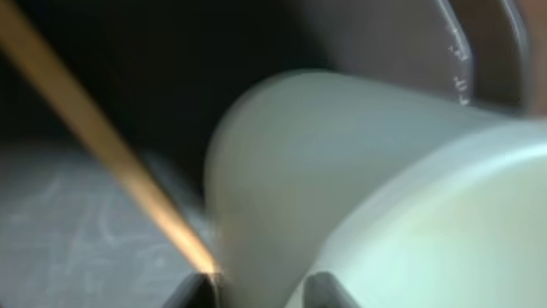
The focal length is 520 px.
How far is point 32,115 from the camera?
0.406ft

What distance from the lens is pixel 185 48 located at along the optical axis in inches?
5.34

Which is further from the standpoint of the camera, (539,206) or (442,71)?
(442,71)

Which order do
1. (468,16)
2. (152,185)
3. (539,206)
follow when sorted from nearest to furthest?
1. (539,206)
2. (152,185)
3. (468,16)

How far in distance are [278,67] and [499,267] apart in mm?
77

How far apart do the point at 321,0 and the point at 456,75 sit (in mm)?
61

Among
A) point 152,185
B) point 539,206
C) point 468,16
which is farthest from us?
point 468,16

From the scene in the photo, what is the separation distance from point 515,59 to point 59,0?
0.482ft

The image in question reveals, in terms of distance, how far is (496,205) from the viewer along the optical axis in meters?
0.122

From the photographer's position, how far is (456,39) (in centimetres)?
17.5

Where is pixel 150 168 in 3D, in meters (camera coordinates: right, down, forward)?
(-0.033, 0.004, 0.140)

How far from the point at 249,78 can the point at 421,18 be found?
0.204 ft

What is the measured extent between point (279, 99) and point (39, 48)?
6.4cm

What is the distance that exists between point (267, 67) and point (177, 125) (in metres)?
0.030

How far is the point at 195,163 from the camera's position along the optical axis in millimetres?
146

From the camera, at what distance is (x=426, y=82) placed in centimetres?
17.4

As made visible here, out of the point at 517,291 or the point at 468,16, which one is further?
the point at 468,16

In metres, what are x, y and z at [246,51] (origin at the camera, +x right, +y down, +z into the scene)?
(-0.008, -0.029, 0.143)

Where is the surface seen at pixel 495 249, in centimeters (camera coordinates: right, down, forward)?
(5.2, 2.2, 12.4)

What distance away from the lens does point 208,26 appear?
0.136 metres

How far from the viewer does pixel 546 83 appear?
0.203 meters

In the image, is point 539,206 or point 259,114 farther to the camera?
point 259,114

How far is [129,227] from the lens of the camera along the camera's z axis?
14.2 cm
